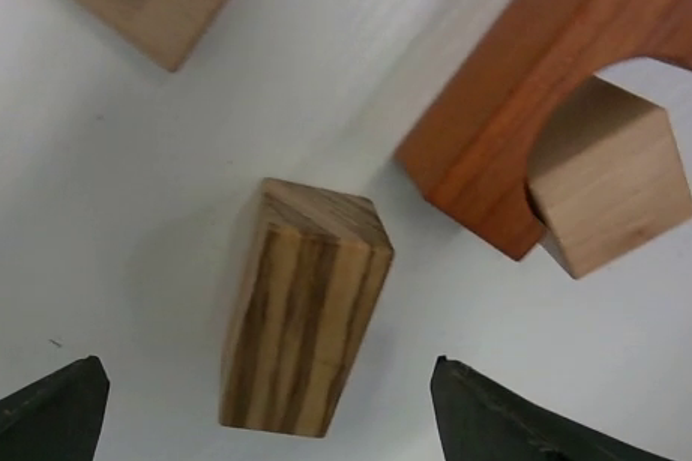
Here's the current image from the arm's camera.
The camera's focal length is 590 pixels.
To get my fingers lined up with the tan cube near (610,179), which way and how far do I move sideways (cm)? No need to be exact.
7 cm to the right
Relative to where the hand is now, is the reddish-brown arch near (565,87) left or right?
right
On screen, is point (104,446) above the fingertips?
no
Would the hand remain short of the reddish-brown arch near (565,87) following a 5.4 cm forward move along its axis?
no
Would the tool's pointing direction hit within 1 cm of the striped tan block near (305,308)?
no
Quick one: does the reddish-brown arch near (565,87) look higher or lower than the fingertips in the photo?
higher
